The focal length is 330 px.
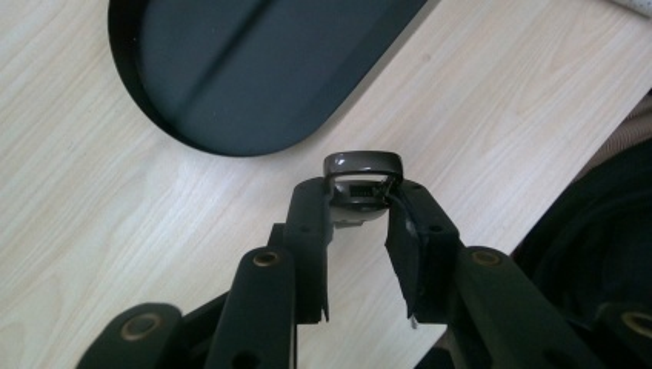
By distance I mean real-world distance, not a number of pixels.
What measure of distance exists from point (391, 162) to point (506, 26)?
20.2 centimetres

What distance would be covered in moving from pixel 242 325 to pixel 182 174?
0.673 feet

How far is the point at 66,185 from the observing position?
23.0 cm

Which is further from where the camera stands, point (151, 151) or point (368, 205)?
point (151, 151)

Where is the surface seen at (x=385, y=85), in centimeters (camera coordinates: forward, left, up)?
(24.3, -4.3, 7.3)

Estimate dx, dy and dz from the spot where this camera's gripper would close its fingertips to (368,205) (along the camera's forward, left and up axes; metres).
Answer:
(0.008, -0.006, 0.000)

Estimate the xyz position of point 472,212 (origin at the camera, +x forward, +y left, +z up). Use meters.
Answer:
(0.256, -0.113, -0.022)

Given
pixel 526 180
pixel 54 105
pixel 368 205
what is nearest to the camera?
pixel 368 205

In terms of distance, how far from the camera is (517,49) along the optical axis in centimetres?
24.9

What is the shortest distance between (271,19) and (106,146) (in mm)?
144

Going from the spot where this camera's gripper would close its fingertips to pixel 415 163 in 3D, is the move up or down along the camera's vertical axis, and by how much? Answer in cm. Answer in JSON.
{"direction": "up", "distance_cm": 2.3}

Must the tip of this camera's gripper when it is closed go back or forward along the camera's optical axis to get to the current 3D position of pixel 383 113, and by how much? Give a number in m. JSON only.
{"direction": "forward", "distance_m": 0.131}

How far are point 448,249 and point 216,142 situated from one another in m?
0.20

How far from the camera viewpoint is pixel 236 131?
23.6 cm

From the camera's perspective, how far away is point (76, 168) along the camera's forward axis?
0.23 meters

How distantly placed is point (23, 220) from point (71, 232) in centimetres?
3.2

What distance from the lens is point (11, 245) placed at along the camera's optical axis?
0.23 meters

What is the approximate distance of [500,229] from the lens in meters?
0.26

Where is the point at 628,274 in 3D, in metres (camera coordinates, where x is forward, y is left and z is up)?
(0.295, -0.269, -0.080)

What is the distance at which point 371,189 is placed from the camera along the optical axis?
0.12 m

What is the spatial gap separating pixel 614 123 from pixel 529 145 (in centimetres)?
7.1

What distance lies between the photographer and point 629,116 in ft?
1.01

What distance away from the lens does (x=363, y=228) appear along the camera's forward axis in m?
0.25

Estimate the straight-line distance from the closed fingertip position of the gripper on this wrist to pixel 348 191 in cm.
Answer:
1.3

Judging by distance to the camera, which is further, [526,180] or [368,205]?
[526,180]

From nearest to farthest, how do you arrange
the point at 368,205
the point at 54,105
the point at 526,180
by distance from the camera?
the point at 368,205 < the point at 54,105 < the point at 526,180

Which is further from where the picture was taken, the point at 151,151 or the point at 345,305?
the point at 345,305
